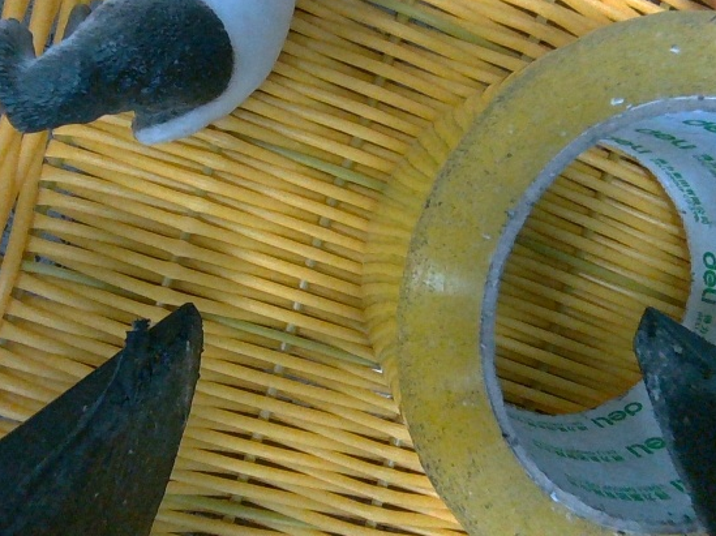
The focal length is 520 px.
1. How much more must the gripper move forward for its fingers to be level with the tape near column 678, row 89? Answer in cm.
1.1 centimetres.
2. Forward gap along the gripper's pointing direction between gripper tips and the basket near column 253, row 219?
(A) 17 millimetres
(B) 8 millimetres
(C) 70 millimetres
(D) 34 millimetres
(D) 34 millimetres
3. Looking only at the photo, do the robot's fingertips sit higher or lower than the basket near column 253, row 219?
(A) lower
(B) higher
(A) lower
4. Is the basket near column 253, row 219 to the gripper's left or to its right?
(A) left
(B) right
(A) left
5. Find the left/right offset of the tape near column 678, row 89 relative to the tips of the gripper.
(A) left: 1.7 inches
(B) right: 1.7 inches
(B) right: 1.7 inches
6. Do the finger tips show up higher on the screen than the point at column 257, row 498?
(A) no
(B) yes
(B) yes
